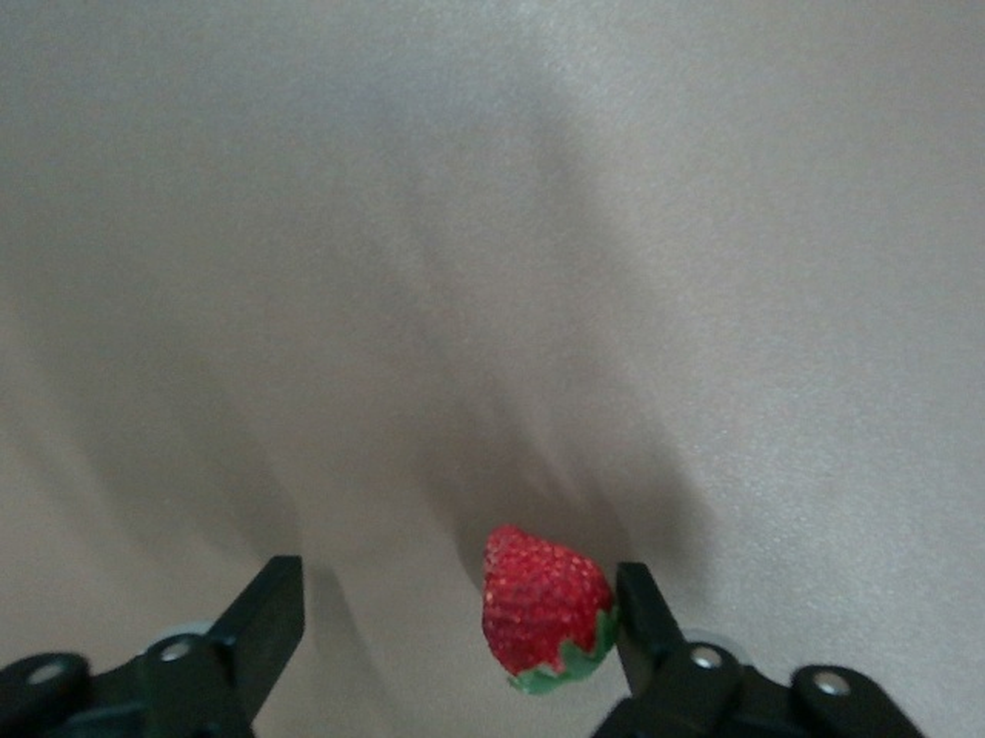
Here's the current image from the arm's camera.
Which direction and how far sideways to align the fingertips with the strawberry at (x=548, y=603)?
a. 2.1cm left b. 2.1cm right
b. 2.1cm right
